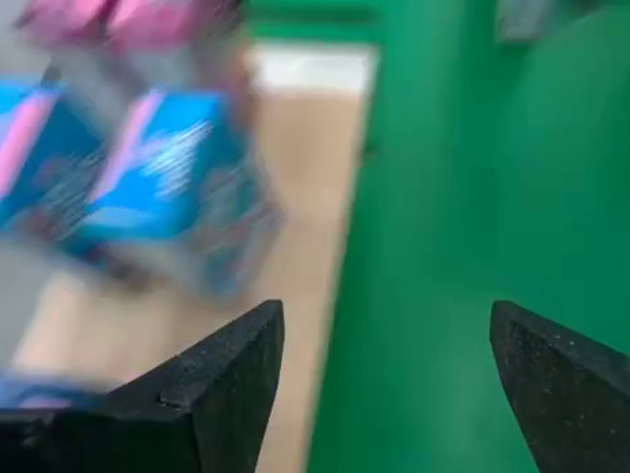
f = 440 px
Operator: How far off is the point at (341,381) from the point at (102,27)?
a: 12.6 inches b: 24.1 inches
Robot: a
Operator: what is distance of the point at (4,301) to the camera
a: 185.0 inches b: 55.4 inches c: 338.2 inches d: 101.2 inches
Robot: b
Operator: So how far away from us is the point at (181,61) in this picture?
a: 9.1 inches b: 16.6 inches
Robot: a
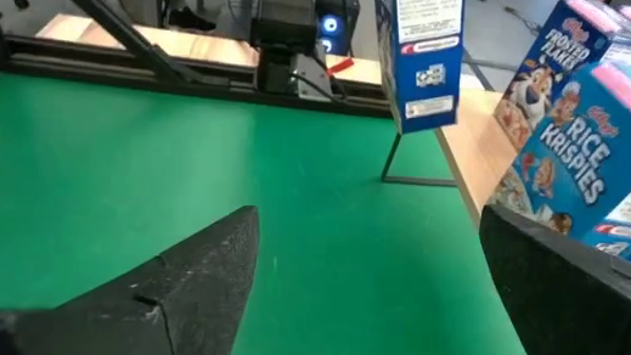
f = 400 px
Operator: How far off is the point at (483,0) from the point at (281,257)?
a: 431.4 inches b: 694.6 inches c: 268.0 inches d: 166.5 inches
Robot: d
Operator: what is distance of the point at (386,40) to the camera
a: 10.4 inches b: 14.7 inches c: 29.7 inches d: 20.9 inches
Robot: a
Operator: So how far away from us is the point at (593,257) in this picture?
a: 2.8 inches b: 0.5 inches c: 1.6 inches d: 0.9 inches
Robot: a
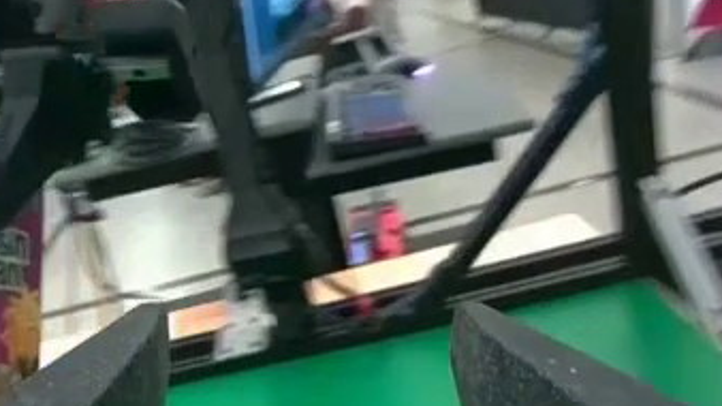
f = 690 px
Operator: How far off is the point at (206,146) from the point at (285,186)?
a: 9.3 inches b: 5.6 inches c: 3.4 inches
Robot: b
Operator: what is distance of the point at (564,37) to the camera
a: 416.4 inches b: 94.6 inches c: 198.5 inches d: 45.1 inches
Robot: c
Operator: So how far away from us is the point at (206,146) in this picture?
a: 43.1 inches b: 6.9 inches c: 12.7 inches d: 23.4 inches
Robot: a
